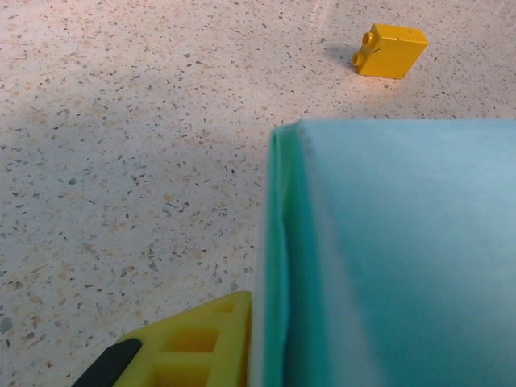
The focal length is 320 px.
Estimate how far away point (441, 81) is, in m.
0.250
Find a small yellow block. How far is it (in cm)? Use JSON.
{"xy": [390, 50], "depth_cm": 21.5}
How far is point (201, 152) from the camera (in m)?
0.169
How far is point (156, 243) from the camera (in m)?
0.140
